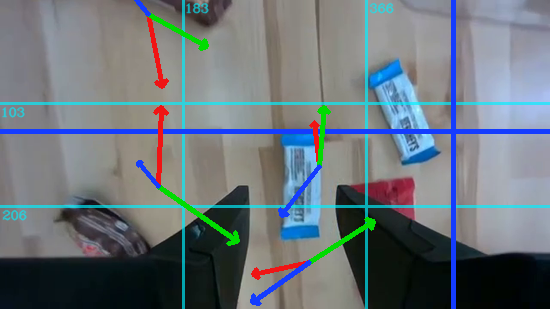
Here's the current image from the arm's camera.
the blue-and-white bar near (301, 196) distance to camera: 238 millimeters
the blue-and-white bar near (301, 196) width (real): 31 millimeters
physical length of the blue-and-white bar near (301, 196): 93 millimeters
